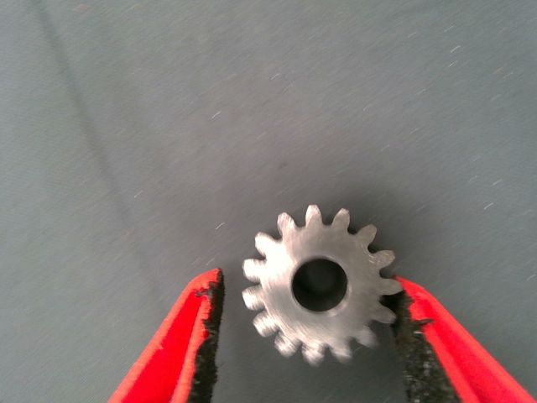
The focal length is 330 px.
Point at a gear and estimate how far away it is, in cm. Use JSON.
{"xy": [299, 325], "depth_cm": 8.6}
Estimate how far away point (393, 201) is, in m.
0.107
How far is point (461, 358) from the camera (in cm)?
6.7
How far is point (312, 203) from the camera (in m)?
0.109
